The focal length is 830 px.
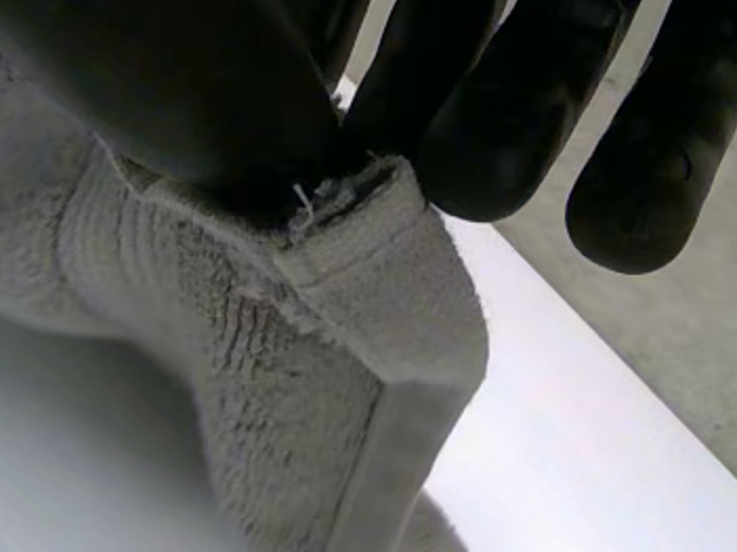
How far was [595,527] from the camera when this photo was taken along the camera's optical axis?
519 mm

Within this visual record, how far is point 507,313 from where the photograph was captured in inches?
26.15

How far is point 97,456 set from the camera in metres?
0.356

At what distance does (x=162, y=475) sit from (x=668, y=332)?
0.480m

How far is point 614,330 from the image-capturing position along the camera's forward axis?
2.381 ft

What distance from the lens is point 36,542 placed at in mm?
314

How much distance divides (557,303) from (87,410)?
47.0cm

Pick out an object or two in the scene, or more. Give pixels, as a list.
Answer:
- towel (318,366)

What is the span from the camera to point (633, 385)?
2.299ft

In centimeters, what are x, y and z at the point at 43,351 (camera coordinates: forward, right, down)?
(37.9, -14.9, 3.5)

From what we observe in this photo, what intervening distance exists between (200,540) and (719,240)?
0.493 m

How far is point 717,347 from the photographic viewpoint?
678mm

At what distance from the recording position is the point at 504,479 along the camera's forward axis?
50.0 centimetres

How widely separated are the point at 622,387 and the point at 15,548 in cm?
51.1

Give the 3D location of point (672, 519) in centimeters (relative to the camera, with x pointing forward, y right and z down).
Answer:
(58.3, 21.6, 17.3)
